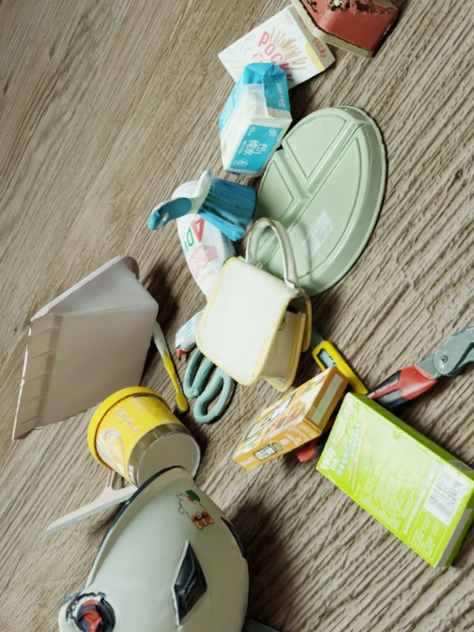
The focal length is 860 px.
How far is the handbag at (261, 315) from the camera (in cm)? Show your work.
Edge pixels: (256, 221), (255, 382)
True size across the line of sight ≈ 18.4 cm
Size in pixels = √((256 − 255)² + (382 − 221)²) = 161 px
Distance = focal length × true size ÷ size in pixels = 860 × 18.4 ÷ 161 = 98.3 cm
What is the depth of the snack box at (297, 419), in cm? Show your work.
Edge pixels: (232, 457), (348, 382)
True size across the line of sight ≈ 14.3 cm
Size in pixels = √((348 − 232)² + (457 − 382)²) = 138 px
Distance = focal length × true size ÷ size in pixels = 860 × 14.3 ÷ 138 = 89.1 cm
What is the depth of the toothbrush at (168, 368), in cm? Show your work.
Edge pixels: (154, 323), (185, 413)
True size across the line of sight ≈ 13.4 cm
Size in pixels = √((185 − 154)² + (413 − 323)²) = 95 px
Distance = focal length × true size ÷ size in pixels = 860 × 13.4 ÷ 95 = 121.3 cm
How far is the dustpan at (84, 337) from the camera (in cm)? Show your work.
Edge pixels: (132, 258), (13, 438)
True size across the line of sight ≈ 30.9 cm
Size in pixels = √((132 − 13)² + (438 − 258)²) = 216 px
Distance = focal length × true size ÷ size in pixels = 860 × 30.9 ÷ 216 = 123.0 cm
